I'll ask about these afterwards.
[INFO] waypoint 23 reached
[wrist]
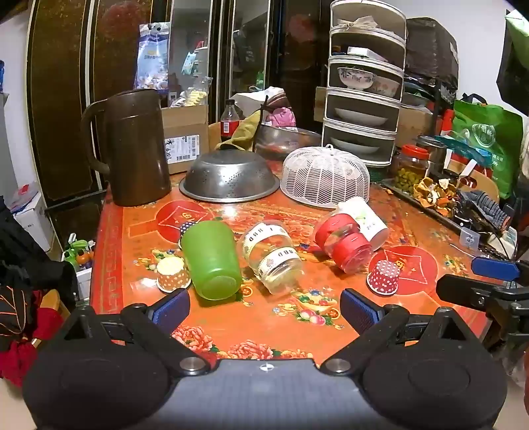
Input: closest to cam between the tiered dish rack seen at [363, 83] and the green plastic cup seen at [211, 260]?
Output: The green plastic cup, it seems.
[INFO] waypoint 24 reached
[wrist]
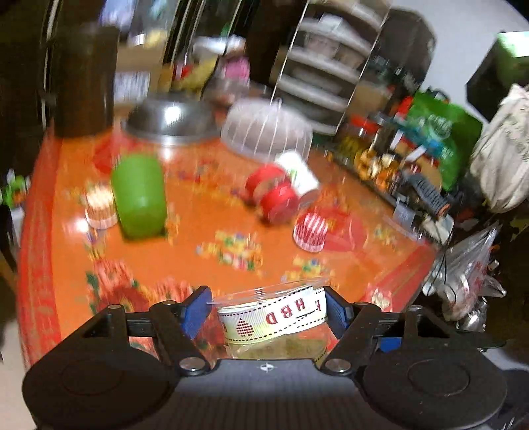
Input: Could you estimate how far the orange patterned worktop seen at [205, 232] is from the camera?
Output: 30.8 cm, roughly.
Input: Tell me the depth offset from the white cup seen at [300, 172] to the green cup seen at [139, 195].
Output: -14.9 cm, approximately.
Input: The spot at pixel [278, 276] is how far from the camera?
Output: 29.1 cm or so.
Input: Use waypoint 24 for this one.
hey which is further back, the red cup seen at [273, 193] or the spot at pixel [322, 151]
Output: The spot at pixel [322, 151] is further away.
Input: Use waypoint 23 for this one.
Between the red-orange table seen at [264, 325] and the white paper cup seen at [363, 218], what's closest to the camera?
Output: Going with the red-orange table.
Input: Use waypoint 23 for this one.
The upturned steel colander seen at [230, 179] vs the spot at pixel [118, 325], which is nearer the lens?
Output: The spot at pixel [118, 325] is nearer the lens.
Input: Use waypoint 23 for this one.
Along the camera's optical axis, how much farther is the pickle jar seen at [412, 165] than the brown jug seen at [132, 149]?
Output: It's 11.4 cm deeper.
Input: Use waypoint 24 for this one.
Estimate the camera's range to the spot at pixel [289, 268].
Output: It's 30.7 cm away.
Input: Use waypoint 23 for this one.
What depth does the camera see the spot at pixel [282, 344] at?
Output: I'd say 24.4 cm.
